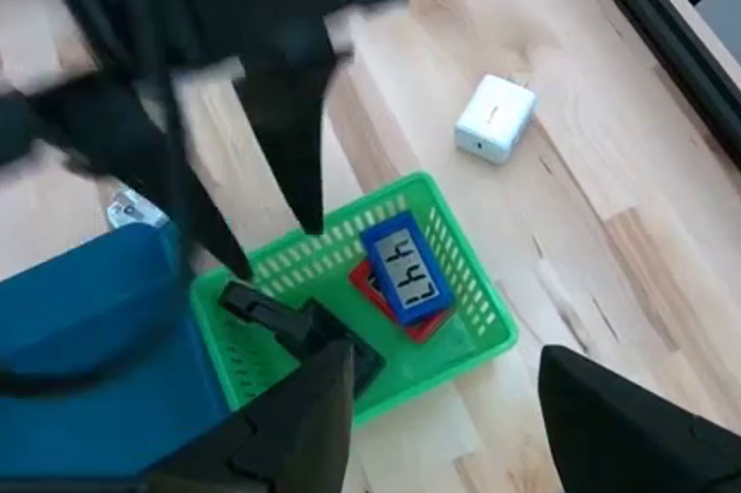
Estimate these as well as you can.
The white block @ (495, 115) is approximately 0.039 metres in width.
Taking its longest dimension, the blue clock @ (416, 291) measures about 0.064 metres.
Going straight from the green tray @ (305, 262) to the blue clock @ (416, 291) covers 0.071 metres.
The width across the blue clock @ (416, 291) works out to 0.034 metres.
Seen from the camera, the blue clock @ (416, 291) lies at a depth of 0.326 metres.
